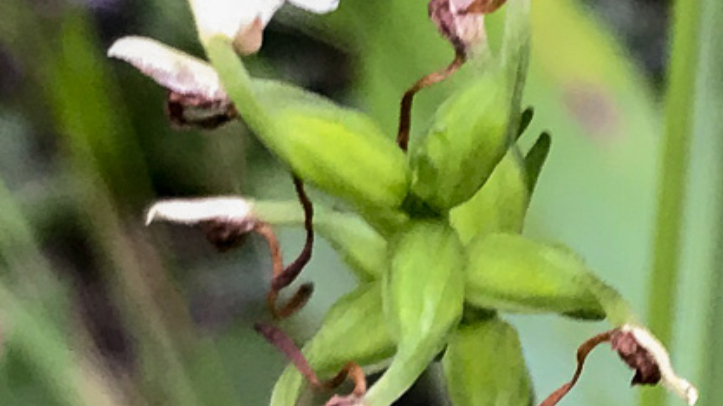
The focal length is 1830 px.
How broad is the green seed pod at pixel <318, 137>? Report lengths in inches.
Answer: 0.2 in
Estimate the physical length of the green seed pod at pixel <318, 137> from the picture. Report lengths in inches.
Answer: 0.6 in
